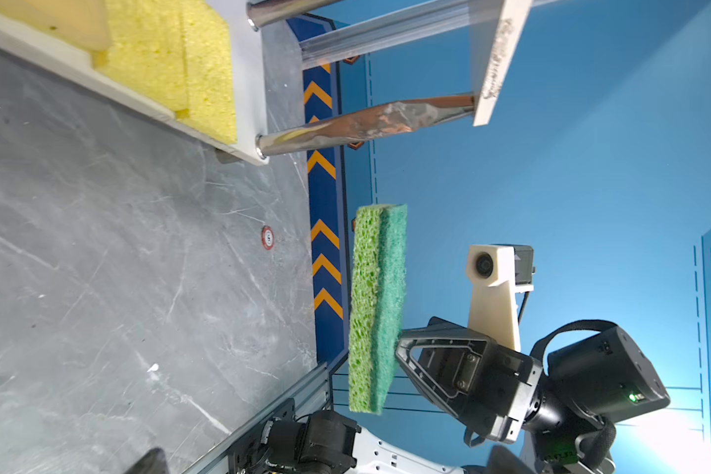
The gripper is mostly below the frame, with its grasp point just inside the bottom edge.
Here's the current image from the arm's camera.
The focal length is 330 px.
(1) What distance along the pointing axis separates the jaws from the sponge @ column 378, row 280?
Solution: I'd say 10.0 centimetres.
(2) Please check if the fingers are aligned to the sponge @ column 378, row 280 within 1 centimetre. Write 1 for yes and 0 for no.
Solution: 0
